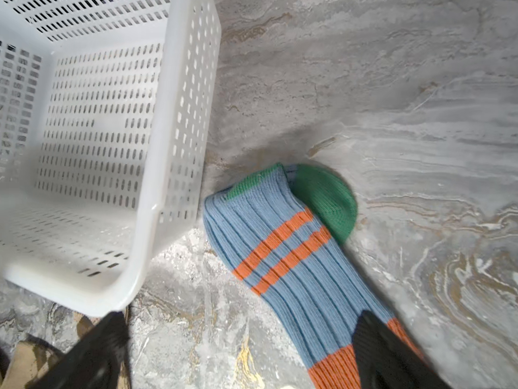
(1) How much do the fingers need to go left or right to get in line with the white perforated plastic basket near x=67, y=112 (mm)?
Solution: Roughly 225 mm to the left.
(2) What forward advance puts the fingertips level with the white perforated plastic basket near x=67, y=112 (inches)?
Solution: Approximately 10.8 in.
